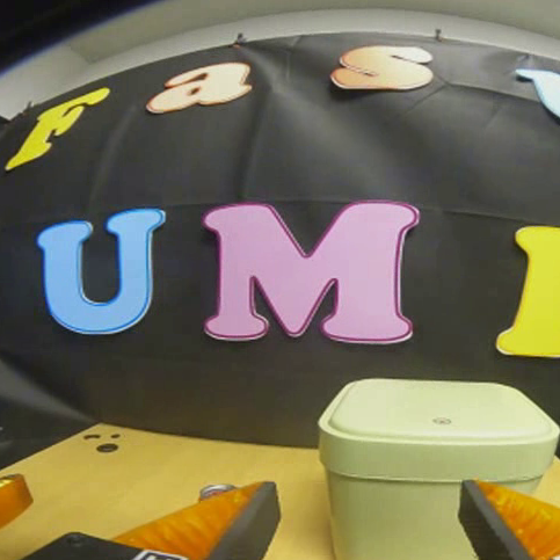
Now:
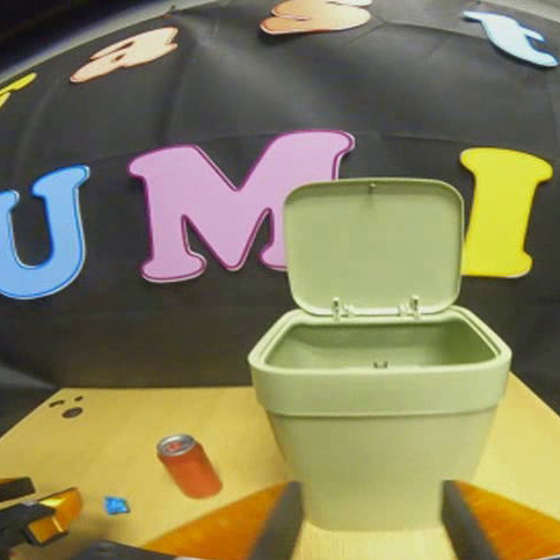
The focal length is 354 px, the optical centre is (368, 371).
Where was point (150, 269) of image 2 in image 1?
[213, 325]
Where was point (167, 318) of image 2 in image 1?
[223, 374]
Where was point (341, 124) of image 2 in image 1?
[407, 196]
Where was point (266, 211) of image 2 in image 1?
[331, 281]
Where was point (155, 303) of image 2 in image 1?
[213, 358]
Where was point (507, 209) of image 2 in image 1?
[556, 289]
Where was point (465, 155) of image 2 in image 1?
[520, 234]
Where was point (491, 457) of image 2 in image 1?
hidden
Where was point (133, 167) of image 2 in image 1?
[209, 219]
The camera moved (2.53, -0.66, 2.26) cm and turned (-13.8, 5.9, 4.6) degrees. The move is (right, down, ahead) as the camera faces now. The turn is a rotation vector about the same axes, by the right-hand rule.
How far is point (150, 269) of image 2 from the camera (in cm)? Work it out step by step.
Match in image 1: (213, 325)
Lens distortion: too large to triangulate
Estimated depth ≈ 48.6 cm
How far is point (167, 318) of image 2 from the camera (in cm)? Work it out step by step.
Match in image 1: (223, 374)
Lens distortion: too large to triangulate
Estimated depth ≈ 56.0 cm
